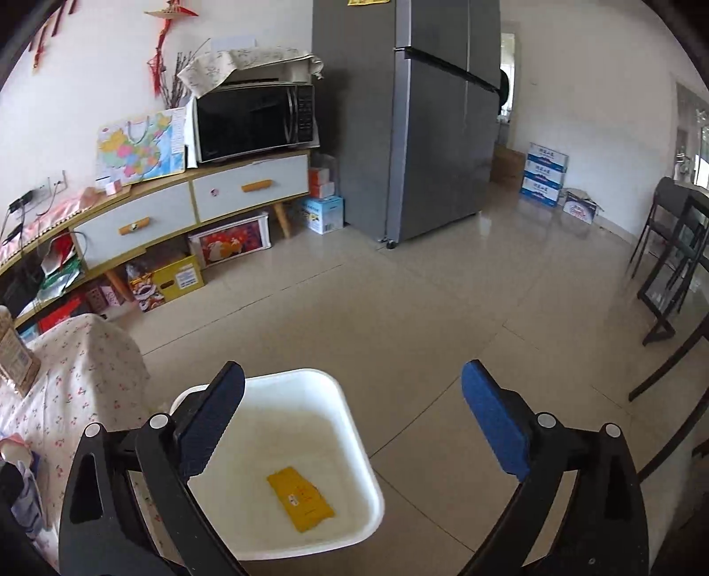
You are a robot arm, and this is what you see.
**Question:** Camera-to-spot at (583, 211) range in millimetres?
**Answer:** 1820 millimeters

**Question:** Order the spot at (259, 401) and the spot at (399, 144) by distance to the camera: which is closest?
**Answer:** The spot at (259, 401)

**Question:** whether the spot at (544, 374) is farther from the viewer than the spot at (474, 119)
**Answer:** Nope

